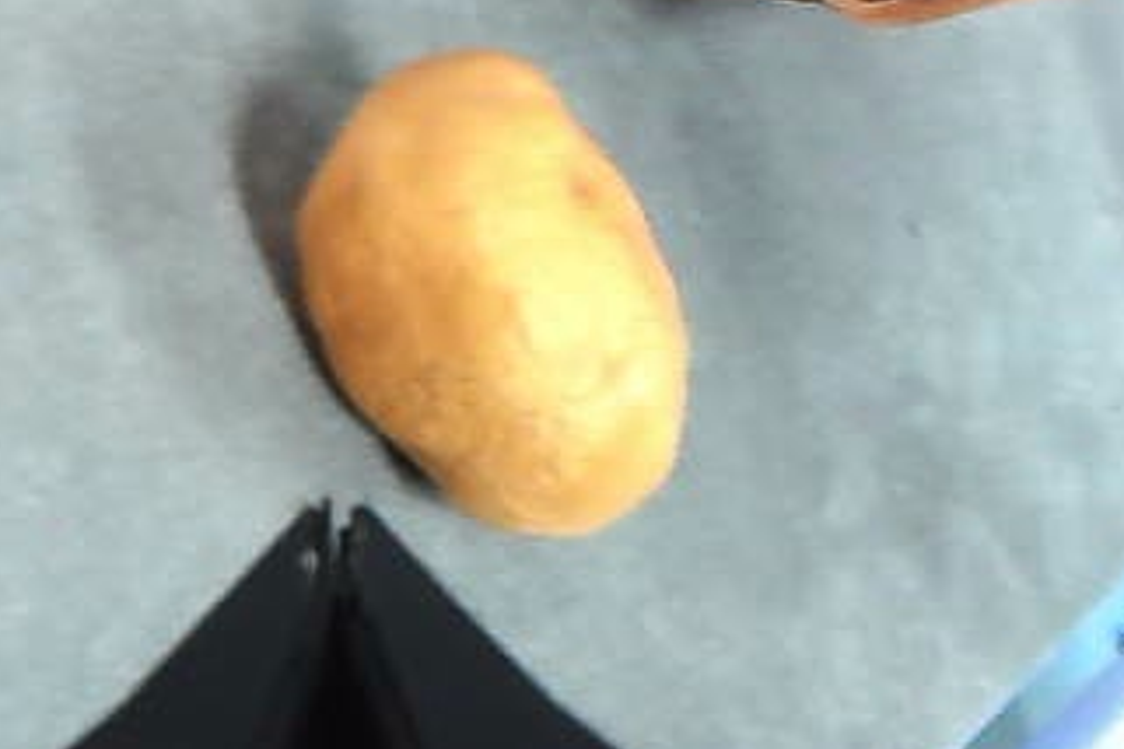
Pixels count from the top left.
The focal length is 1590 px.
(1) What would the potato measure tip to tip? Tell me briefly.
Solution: 3.6 inches or so.
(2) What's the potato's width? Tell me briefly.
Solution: Close to 2.5 inches.
